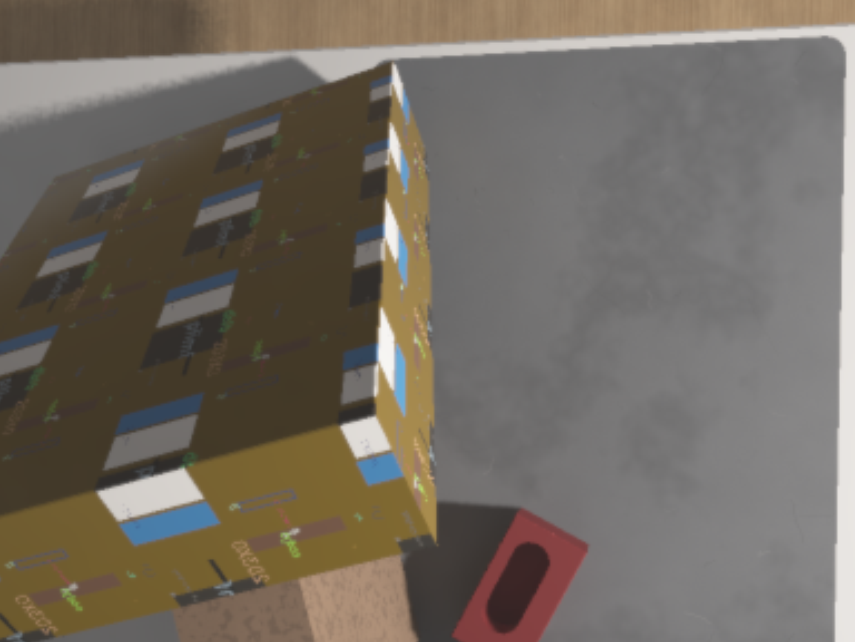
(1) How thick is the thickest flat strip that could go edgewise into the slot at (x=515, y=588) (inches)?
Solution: 0.7
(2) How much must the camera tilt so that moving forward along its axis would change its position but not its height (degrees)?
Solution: 78
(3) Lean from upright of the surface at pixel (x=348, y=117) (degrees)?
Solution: 39
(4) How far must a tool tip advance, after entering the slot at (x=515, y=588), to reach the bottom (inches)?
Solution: 0.7
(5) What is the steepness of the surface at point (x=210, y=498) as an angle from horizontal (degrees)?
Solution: 39
